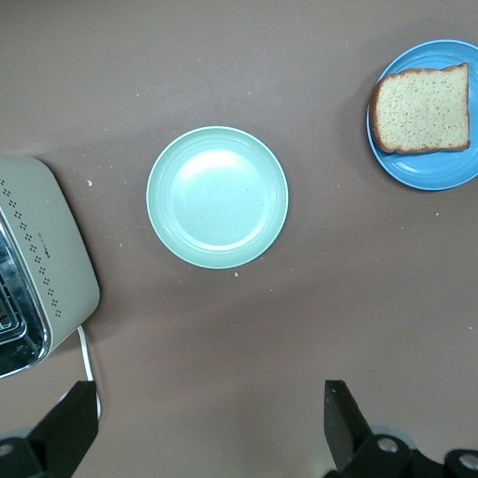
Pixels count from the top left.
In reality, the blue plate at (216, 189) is 0.197 m wide.
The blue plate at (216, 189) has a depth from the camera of 0.559 m.
